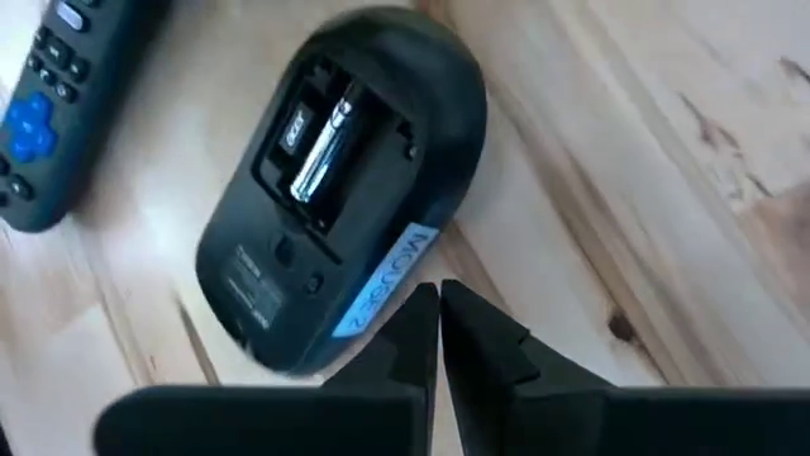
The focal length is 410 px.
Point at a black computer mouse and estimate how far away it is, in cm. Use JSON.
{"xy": [347, 188], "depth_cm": 10.4}
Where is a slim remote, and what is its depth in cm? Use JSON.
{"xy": [94, 33], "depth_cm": 14.6}
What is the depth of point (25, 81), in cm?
15.8
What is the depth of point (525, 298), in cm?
11.9
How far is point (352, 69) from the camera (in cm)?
9.9
